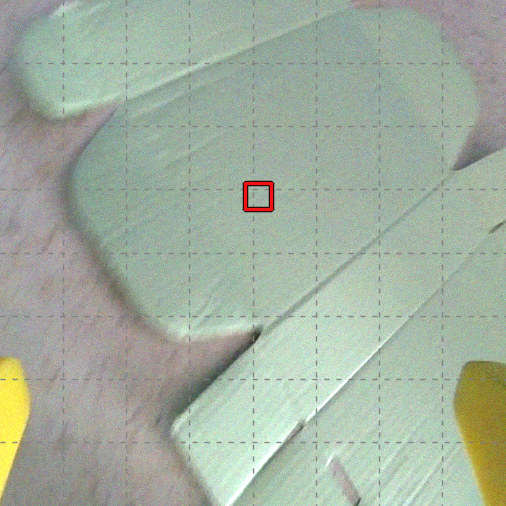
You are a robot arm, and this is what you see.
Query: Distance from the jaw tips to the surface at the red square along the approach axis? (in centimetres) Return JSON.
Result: {"value_cm": 11.2}
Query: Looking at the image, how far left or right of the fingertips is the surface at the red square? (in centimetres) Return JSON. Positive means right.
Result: {"right_cm": 0.7}
